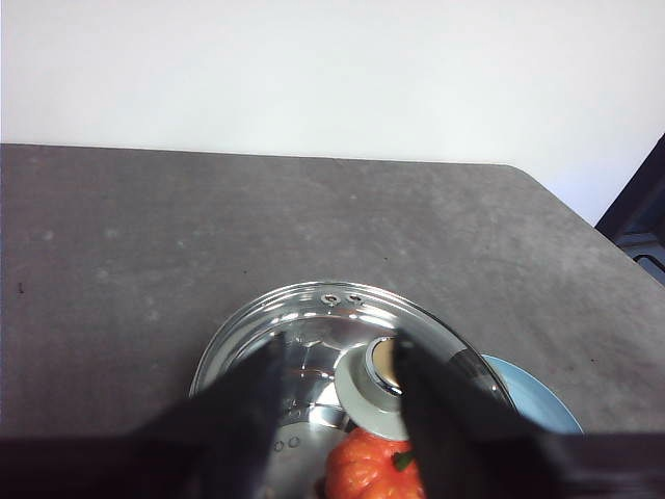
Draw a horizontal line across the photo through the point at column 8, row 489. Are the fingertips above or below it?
The fingertips appear above the point at column 8, row 489 in the photo.
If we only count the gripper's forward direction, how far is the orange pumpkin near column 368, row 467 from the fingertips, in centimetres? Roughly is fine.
14 cm in the pointing direction.
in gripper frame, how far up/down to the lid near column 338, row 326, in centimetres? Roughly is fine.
Move the gripper 13 cm down.
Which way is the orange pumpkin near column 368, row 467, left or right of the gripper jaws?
Confirmed: right.
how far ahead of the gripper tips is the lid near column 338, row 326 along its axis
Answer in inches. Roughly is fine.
The lid near column 338, row 326: 10 in.
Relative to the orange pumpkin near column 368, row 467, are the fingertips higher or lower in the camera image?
In the camera image, the fingertips appear higher than the orange pumpkin near column 368, row 467.
